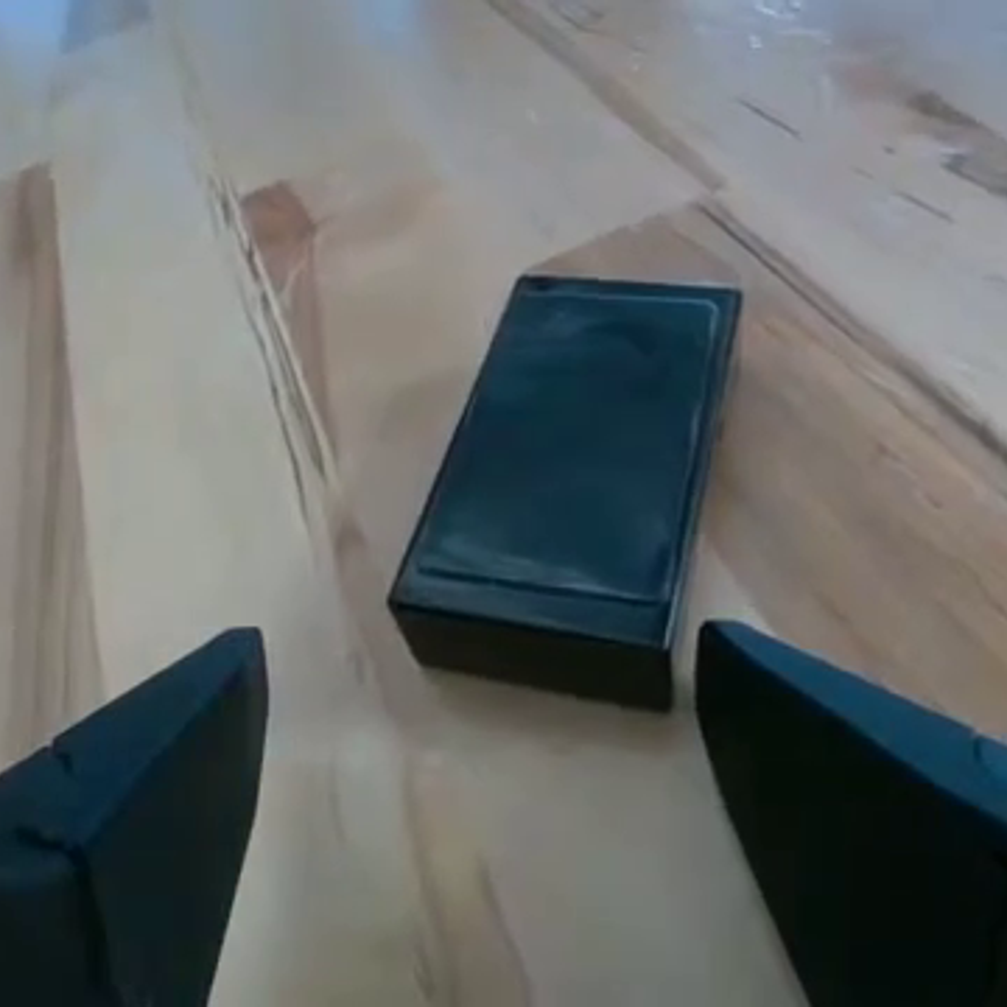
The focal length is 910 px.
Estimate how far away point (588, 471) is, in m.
0.11
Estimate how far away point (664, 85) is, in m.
0.19
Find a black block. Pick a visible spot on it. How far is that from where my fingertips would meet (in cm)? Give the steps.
Where the fingertips would meet: pixel (506, 659), depth ≈ 10.9 cm
Black block: pixel (538, 591), depth ≈ 10.3 cm
Ahead = object depth - fingertip depth = 10.3 - 10.9 = -0.6 cm
Right of the fingertips ≈ 0.3 cm
Down from the fingertips ≈ -0.9 cm
Total distance = √(ahead² + right² + down²) = √((-0.6)² + 0.3² + (-0.9)²) = 1.1 cm
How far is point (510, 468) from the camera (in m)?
0.11
